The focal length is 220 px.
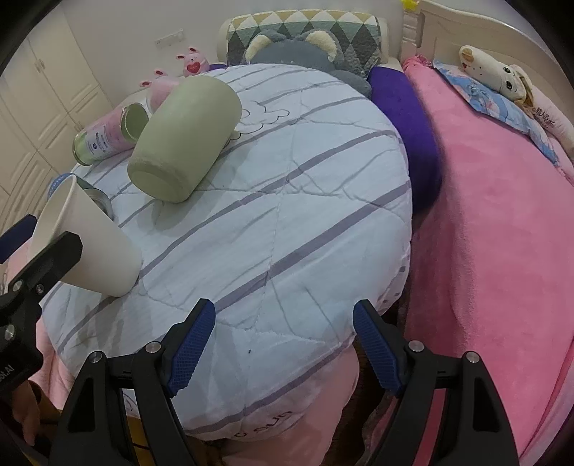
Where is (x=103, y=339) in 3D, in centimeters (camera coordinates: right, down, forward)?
(-15.0, 7.8, 12.7)

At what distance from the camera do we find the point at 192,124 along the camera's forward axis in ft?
0.453

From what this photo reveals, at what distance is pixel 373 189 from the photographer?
0.155m

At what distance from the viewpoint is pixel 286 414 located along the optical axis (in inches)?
4.92

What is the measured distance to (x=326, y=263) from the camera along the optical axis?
0.441ft

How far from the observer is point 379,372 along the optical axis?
7.3 centimetres

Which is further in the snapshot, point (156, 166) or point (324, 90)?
point (324, 90)

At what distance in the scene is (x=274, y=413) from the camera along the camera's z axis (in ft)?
0.384

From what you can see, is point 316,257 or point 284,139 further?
point 284,139

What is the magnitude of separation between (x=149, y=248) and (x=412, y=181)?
51.3 centimetres

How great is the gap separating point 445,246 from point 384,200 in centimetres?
33.2

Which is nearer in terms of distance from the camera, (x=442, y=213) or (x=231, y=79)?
(x=231, y=79)

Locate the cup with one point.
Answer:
(85, 243)

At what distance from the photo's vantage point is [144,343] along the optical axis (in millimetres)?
122

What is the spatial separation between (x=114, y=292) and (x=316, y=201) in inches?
6.68

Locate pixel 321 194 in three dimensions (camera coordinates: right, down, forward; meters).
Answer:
(0.028, -0.037, 0.156)

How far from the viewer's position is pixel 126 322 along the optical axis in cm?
13.1

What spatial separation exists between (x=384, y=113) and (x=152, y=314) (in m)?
0.589
